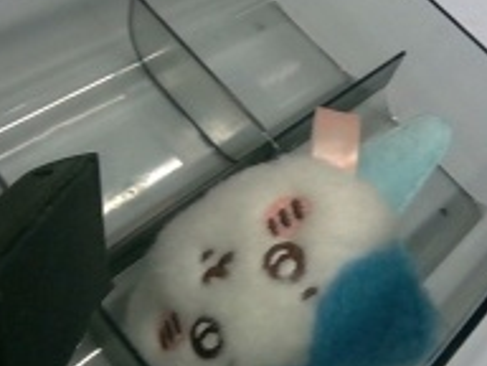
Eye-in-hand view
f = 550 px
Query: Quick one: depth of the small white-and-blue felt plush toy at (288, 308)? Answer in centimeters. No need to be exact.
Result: Close to 10 centimeters.
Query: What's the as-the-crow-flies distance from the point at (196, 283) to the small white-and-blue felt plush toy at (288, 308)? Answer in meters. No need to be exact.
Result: They're about 0.02 meters apart.
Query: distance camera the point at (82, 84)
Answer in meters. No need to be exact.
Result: Roughly 0.16 meters from the viewpoint.
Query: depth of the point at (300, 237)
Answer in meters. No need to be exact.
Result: The point at (300, 237) sits about 0.11 meters away.
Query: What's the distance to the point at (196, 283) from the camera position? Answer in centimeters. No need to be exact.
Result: Approximately 11 centimeters.
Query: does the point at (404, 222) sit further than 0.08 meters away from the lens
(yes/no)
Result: Yes.
